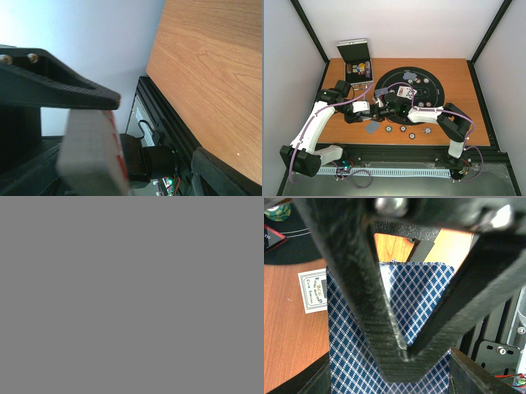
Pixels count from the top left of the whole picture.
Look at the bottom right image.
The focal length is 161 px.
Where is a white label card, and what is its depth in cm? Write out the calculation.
Pixel: (312, 291)
Endpoints: (311, 271), (319, 310)
Size in the image = √((319 - 311)² + (310 - 271)²) = 40 px
Actual size ≈ 6.4 cm
Depth = focal length × actual size / size in the image = 161 × 6.4 / 40 = 25.8 cm
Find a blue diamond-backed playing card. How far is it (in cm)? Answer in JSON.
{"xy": [421, 296], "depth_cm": 7.8}
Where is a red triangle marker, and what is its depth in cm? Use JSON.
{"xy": [272, 237], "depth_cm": 25.6}
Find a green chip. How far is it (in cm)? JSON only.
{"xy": [278, 212], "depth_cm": 24.2}
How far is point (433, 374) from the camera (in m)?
0.080
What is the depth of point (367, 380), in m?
0.056
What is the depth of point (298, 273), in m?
0.250
